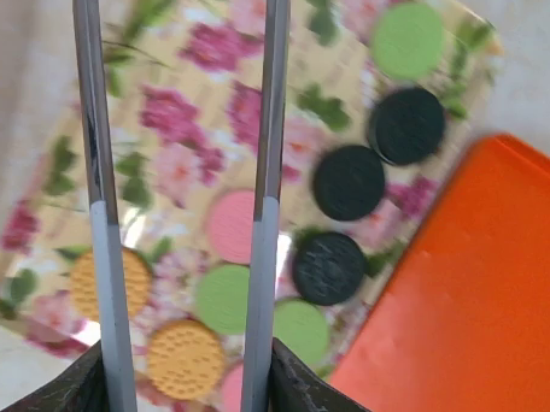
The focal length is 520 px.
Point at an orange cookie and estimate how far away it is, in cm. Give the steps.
Position in the image: (185, 349)
Endpoints: (186, 319), (186, 399)
Span in the image = 399 - 319 = 80 px
True span: about 4.9 cm
Depth = focal length * true span / span in the image = 520 * 4.9 / 80 = 31.9 cm
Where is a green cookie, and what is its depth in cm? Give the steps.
Position in the image: (405, 43)
Endpoints: (372, 40), (443, 40)
Span in the image = 443 - 372 = 71 px
True span: about 4.3 cm
Depth = focal length * true span / span in the image = 520 * 4.3 / 71 = 31.5 cm
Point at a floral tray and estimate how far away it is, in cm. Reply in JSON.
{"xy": [185, 48], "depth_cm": 30.7}
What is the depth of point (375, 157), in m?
0.310
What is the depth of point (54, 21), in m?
0.304
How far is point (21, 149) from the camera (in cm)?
31.1
